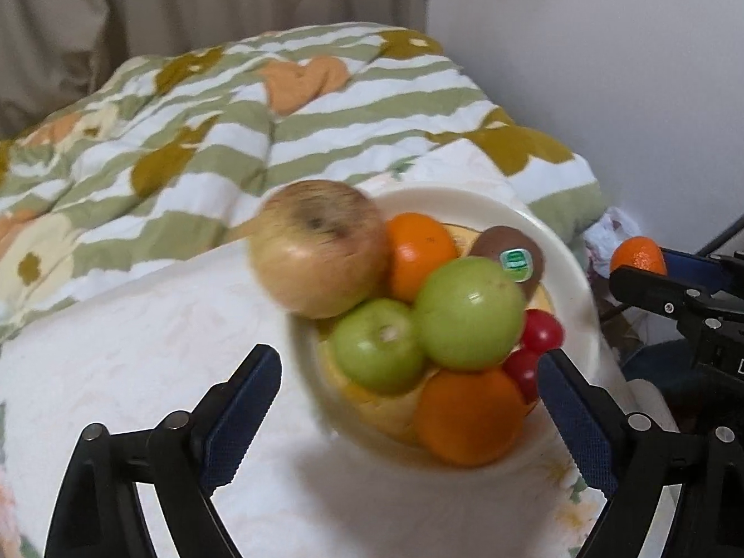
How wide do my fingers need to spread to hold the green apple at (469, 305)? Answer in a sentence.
The true width of the green apple at (469, 305) is 5.1 cm.

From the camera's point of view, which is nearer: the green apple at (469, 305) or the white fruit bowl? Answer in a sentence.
For the green apple at (469, 305) versus the white fruit bowl, closer to the camera is the green apple.

